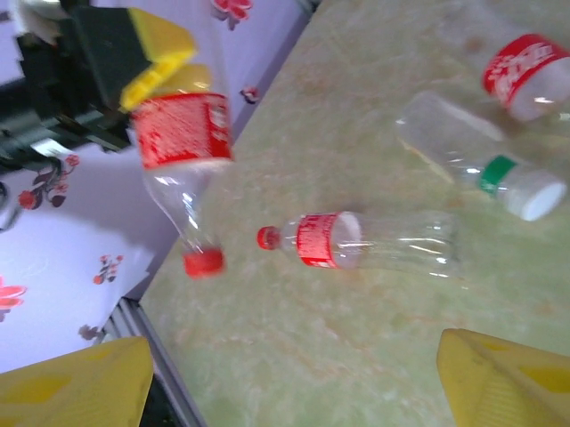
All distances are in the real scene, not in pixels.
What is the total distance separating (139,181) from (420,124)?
0.521 meters

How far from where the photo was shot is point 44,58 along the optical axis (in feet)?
0.651

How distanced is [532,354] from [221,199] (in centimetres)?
57.5

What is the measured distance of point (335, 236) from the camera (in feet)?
1.169

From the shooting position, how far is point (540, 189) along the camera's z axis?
261 millimetres

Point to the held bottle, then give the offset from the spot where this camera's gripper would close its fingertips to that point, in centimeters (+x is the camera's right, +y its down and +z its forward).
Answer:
(183, 147), offset (-7.0, -8.0, 13.2)

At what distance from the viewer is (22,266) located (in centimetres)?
58.6

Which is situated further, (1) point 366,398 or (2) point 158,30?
(1) point 366,398

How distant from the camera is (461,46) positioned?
40.2 centimetres

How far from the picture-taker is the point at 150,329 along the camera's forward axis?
0.599 m

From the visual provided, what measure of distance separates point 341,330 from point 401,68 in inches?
13.85

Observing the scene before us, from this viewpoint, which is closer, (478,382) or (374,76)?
(478,382)

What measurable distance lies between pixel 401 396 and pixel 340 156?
297 millimetres

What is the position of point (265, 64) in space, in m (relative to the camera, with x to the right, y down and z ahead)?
(-0.046, -0.319, 0.736)

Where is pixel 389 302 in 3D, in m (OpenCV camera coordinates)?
(0.103, 0.089, 0.349)

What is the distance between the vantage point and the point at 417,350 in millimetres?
314

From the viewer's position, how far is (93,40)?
19.5 centimetres

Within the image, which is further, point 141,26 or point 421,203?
point 421,203
